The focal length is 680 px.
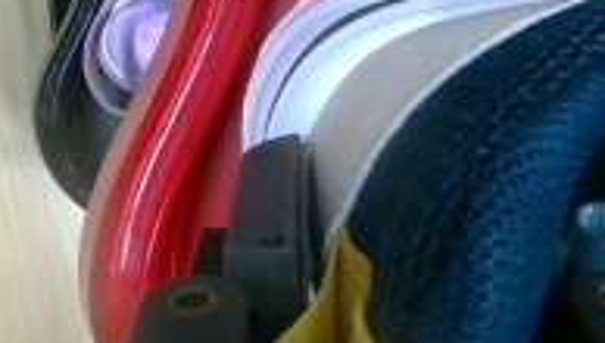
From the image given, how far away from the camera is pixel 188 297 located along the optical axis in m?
0.075

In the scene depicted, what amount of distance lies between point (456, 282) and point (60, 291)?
440mm

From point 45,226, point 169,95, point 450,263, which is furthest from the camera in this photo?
point 45,226

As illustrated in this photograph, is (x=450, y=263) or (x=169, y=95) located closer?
(x=450, y=263)

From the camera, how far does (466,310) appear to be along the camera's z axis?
2.76 inches

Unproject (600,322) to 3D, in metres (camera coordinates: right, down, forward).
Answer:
(0.029, 0.015, 0.067)

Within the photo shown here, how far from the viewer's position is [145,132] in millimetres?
148

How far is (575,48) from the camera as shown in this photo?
7.5 cm

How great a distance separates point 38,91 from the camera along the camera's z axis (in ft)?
1.110

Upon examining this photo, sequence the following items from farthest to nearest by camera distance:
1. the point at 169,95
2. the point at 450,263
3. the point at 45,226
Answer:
the point at 45,226, the point at 169,95, the point at 450,263

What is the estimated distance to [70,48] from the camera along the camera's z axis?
13.02 inches

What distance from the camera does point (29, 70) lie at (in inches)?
16.61

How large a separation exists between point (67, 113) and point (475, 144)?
11.82 inches

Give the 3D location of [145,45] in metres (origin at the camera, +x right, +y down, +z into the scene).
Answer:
(-0.075, -0.060, 0.321)

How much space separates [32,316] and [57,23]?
198mm

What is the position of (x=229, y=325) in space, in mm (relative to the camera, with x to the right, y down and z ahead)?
(-7, 16, 69)

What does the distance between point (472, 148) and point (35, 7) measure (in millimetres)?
400

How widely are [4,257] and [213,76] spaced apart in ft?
1.168

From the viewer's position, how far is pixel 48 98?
1.103 feet

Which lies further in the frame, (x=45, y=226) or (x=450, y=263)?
(x=45, y=226)

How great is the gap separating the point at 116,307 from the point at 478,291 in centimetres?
9.9

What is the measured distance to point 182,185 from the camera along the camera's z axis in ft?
0.493
